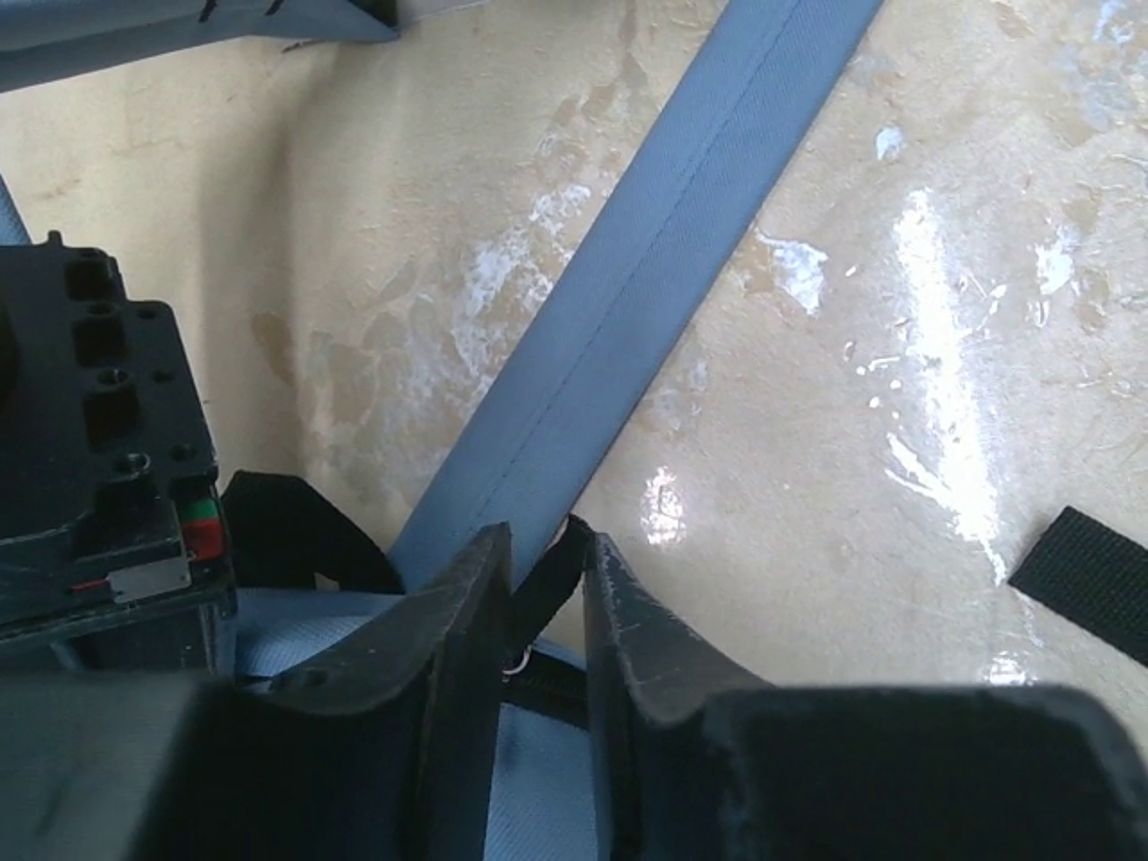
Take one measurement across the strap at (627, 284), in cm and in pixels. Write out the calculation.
Actual size: about 4.3 cm
Endpoints: (577, 253), (687, 321)
Size in pixels = sqrt((687 - 577)^2 + (321 - 253)^2) = 129 px
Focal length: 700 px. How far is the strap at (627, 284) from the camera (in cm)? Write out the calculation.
Depth = focal length * actual size / size in pixels = 700 * 4.3 / 129 = 23.3 cm
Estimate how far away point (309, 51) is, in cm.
27.8
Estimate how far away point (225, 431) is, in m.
0.261
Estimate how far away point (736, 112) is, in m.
0.220
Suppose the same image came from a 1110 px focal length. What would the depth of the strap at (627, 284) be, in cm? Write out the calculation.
Depth = focal length * actual size / size in pixels = 1110 * 4.3 / 129 = 37.0 cm
